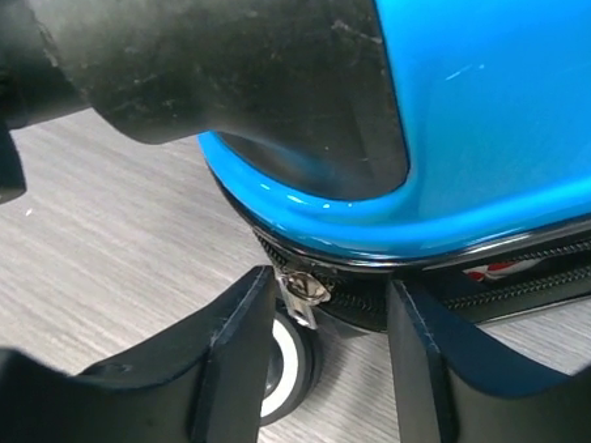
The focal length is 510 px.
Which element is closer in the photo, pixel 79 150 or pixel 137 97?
pixel 137 97

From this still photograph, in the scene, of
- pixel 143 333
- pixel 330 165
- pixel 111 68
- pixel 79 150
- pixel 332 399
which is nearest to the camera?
pixel 111 68

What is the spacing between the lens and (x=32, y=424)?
0.040 m

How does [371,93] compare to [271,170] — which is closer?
[371,93]

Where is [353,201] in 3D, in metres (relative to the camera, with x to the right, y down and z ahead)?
(0.013, -0.004, 0.109)

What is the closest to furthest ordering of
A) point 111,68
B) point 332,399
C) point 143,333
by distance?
point 111,68, point 332,399, point 143,333

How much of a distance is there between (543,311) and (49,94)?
0.751ft

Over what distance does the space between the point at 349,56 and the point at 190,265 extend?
9.46 inches

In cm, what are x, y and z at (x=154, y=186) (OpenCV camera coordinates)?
(-8.6, -2.2, 32.2)

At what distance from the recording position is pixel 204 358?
8.3 centimetres

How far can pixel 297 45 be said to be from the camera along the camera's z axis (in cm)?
7.1

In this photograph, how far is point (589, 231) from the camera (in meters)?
0.125

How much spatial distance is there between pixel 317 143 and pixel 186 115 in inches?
0.85

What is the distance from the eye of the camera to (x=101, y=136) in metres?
0.346

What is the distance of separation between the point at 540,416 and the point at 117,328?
0.287 metres

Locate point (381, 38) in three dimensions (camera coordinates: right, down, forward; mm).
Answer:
(12, -26, 71)

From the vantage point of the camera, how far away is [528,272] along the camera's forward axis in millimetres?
136

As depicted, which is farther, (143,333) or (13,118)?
(143,333)

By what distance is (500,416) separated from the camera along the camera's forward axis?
0.144ft

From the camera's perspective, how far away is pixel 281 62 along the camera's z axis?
0.238 feet

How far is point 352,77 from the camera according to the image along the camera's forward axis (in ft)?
0.247

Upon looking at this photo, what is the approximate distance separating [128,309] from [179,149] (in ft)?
0.331

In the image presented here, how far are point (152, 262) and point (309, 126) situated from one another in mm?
242
